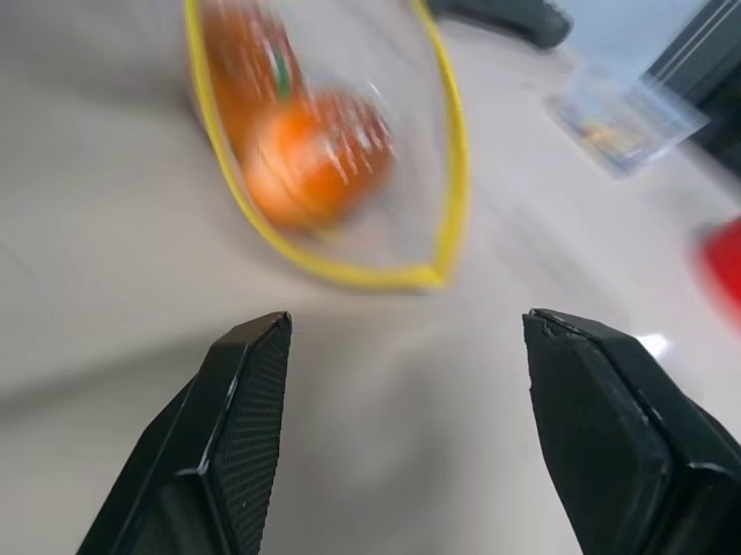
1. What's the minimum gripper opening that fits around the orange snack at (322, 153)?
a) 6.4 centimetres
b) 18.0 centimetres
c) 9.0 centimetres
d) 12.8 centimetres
a
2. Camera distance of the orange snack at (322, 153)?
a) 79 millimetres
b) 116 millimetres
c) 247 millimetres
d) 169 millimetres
d
